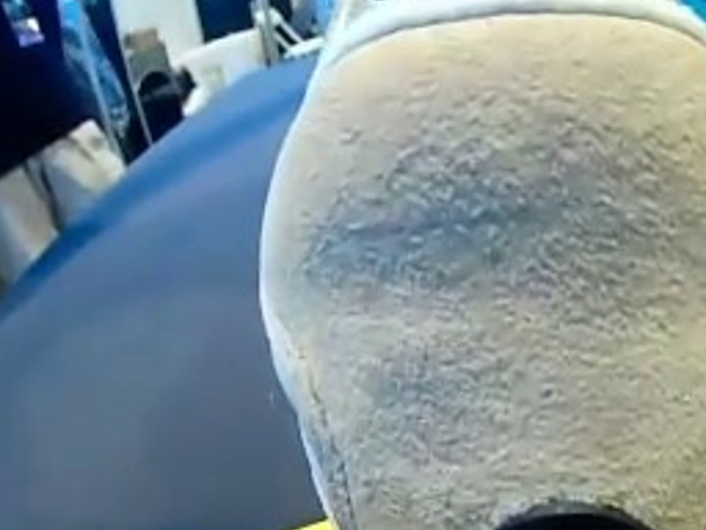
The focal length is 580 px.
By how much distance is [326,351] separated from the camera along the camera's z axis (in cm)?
7.5

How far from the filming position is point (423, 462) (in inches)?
2.73

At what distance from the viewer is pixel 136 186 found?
21.00 inches

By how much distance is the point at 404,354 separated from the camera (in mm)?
70

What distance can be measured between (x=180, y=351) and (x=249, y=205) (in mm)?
146

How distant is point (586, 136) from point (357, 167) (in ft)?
0.09

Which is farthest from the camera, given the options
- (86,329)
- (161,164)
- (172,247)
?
(161,164)

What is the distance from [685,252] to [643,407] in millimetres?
19

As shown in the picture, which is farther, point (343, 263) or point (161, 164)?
point (161, 164)

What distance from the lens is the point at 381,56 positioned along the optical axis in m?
0.07

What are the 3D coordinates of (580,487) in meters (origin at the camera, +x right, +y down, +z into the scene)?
(0.026, 0.027, 0.062)

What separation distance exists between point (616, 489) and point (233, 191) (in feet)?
1.26

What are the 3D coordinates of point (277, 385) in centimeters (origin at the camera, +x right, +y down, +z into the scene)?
(-2.9, 4.2, 20.9)

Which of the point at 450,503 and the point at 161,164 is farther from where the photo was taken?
the point at 161,164

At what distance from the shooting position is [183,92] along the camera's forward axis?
12.976 feet

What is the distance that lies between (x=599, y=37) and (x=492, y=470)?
0.174 ft

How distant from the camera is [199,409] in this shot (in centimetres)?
21.2

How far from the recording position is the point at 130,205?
1.587 ft

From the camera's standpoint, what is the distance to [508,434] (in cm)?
6.5

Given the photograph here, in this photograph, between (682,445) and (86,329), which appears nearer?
(682,445)

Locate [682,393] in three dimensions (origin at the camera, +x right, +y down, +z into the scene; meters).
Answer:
(0.038, 0.015, 0.059)

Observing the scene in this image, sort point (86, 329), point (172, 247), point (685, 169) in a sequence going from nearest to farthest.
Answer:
point (685, 169) → point (86, 329) → point (172, 247)
